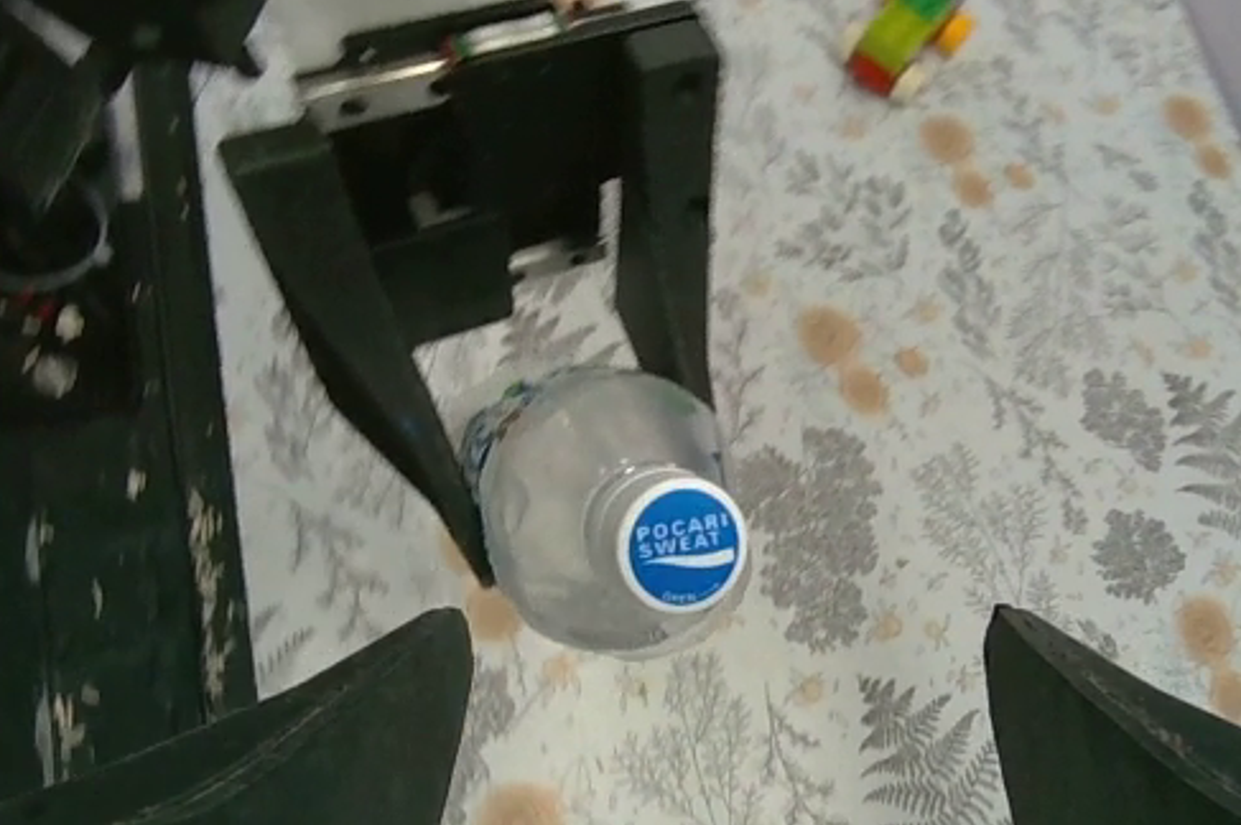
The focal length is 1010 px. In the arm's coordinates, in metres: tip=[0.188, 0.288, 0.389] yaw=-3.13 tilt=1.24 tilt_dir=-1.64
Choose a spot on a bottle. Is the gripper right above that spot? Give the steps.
Bottle: at (615, 525)
Where the gripper would land: (562, 802)
Error right in the picture ≈ -0.013 m (as if seen from straight overhead; perspective puts the point's pixel right of the landing spot)
Error up in the picture ≈ 0.034 m
Picture right, in the arm's axes = (cos(yaw), sin(yaw)) = (cos(-3.13), sin(-3.13)) = (-1.000, -0.012)
Picture up, in the arm's axes = (-sin(yaw), cos(yaw)) = (0.012, -1.000)
Move = error right × picture right + error up × picture up = -0.013 × (-1.000, -0.012) + 0.034 × (0.012, -1.000) = (0.013, -0.034) m
Goal = tip + move = (0.188, 0.288) + (0.013, -0.034) = (0.201, 0.254) m
Length of the move = √(0.013² + (-0.034)²) = 0.036 m
Lined up (within 0.02 m)? 0.036 ≥ 0.02, so no
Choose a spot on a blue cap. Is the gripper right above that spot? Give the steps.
Blue cap: at (681, 538)
Where the gripper would land: (562, 802)
Error right in the picture ≈ 0.001 m
Error up in the picture ≈ 0.032 m
Picture right, in the arm's axes = (cos(yaw), sin(yaw)) = (cos(-3.13), sin(-3.13)) = (-1.000, -0.012)
Picture up, in the arm's axes = (-sin(yaw), cos(yaw)) = (0.012, -1.000)
Move = error right × picture right + error up × picture up = 0.001 × (-1.000, -0.012) + 0.032 × (0.012, -1.000) = (-0.001, -0.032) m
Goal = tip + move = (0.188, 0.288) + (-0.001, -0.032) = (0.187, 0.256) m
Length of the move = √((-0.001)² + (-0.032)²) = 0.032 m
Lined up (within 0.02 m)? 0.032 ≥ 0.02, so no
